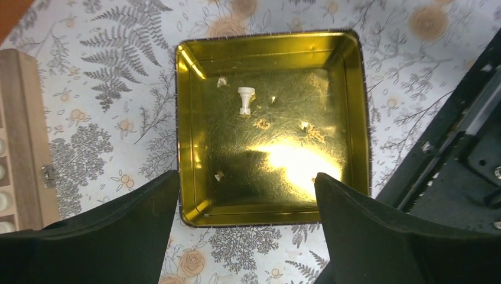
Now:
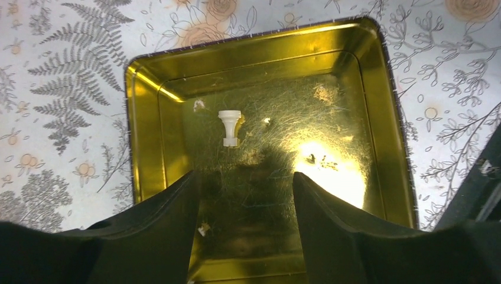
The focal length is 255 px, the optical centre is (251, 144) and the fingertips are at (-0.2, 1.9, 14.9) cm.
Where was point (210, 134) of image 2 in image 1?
[229, 105]
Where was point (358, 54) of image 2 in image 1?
[344, 55]
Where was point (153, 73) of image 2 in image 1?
[193, 54]
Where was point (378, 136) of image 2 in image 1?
[352, 116]
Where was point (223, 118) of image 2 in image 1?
[241, 92]
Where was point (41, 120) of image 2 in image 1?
[89, 83]
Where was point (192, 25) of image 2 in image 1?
[219, 19]
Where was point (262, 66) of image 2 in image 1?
[272, 57]
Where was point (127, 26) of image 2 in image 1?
[167, 14]
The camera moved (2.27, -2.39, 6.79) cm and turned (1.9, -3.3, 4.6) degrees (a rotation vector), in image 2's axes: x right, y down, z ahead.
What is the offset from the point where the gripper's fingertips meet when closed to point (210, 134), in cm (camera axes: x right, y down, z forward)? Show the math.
Same point in image 1: (229, 105)
Lens distortion: small
Without the rotation = (229, 105) rotated by (-1.9, 3.3, -4.6) degrees = (241, 115)
Parallax in x = 241 - 210 = 31 px
Pixels from centre = 241 - 251 = -10 px
Depth = (focal length * move right - pixels from centre * move ahead) / parallax = (255 * 2.27 - (-10) * 6.79) / 31 = (578.85 - (-67.9)) / 31 = 646.75 / 31 = 20.9 cm
Right of the camera = (x - centre x) * depth / focal length = (210 - 251) * 20.9 / 255 = -3.4 cm
Down from the camera = (y - centre y) * depth / focal length = (134 - 144) * 20.9 / 255 = -0.8 cm
From the fingertips = (right, down, depth) - fingertips = (-3.4, -0.8, 20.9) - (-0.2, 1.9, 14.9) = (-3.2, -2.7, 6.0) cm
Is that point where the fingertips would close? no
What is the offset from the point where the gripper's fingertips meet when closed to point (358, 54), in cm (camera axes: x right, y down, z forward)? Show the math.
Same point in image 1: (344, 55)
Lens distortion: small
Without the rotation = (344, 55) rotated by (-1.9, 3.3, -4.6) degrees = (353, 55)
Parallax in x = 353 - 358 = -5 px, too small to triangulate
Depth ~ 18.6 cm
Right of the camera ~ 7.9 cm
Down from the camera ~ -6.7 cm
From the fingertips = (right, down, depth) - fingertips = (7.9, -6.7, 18.6) - (-0.2, 1.9, 14.9) = (8.1, -8.6, 3.7) cm
Is that point where the fingertips would close? no
